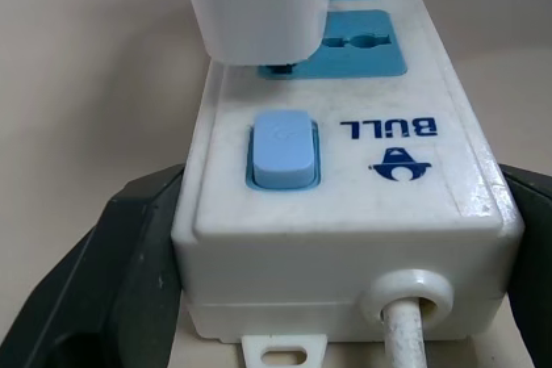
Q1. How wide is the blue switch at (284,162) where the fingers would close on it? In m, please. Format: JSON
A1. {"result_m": 0.011}

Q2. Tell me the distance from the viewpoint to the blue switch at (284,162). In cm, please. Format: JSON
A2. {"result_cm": 9.0}

